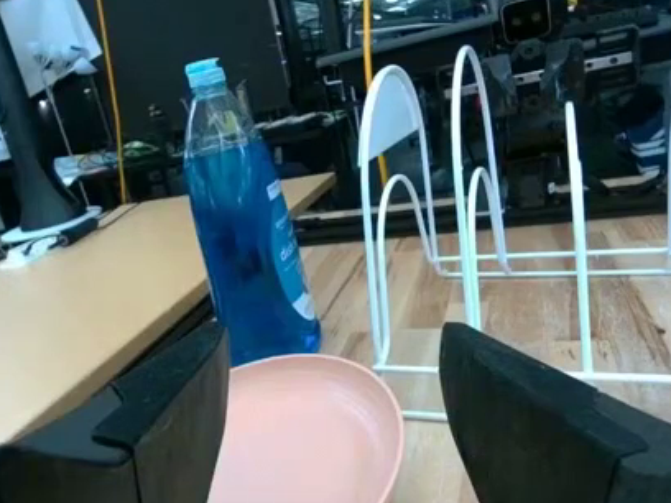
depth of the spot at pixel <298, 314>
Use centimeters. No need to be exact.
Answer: approx. 50 centimeters
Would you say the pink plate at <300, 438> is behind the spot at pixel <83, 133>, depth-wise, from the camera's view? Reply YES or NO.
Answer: NO
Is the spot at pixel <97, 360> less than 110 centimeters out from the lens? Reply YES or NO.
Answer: YES
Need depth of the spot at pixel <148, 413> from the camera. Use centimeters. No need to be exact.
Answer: approx. 7 centimeters
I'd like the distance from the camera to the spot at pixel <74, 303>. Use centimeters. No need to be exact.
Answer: approx. 81 centimeters
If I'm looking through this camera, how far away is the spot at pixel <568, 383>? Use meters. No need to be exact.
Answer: approx. 0.08 meters
